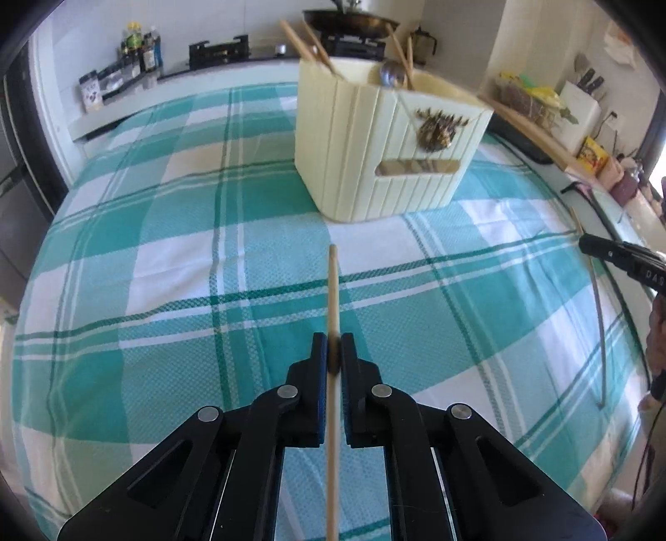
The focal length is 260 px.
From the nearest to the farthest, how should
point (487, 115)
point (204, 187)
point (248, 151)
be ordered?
point (487, 115) → point (204, 187) → point (248, 151)

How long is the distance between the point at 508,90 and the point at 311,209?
0.873 meters

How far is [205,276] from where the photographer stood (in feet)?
0.591

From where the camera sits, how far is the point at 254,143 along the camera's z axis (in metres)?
0.297

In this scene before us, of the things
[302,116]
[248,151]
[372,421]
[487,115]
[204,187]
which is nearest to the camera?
[372,421]

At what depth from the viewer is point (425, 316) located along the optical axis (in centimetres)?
18.3

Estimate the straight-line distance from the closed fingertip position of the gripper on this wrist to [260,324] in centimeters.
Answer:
5.9

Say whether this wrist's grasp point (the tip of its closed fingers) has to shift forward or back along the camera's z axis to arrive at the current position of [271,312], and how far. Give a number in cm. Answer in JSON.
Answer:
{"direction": "forward", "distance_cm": 4.2}

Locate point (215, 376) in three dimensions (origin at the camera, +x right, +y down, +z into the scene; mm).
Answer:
(-73, 64, 142)

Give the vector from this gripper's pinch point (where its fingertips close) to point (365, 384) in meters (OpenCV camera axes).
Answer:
(0.012, 0.001, -0.052)

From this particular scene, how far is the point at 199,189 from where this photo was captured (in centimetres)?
23.6

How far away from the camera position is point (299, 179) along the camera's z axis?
258mm

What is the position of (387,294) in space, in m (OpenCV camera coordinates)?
(0.043, 0.014, 0.191)

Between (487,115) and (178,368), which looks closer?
(178,368)

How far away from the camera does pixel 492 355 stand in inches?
6.61

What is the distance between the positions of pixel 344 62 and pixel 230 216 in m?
0.197

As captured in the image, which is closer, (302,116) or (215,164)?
(302,116)

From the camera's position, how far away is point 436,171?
20.5cm

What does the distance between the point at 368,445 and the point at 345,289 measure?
133mm

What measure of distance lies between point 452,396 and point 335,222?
0.560 feet

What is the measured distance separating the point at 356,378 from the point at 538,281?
10.49 inches

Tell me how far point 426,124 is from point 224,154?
0.241 meters

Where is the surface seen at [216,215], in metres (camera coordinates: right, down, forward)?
(-0.105, -0.055, 0.216)

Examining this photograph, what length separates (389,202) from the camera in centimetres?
22.0

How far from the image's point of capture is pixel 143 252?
18.5 centimetres

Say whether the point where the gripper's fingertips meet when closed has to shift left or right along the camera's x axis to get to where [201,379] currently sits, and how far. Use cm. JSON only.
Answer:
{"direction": "left", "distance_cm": 8.2}
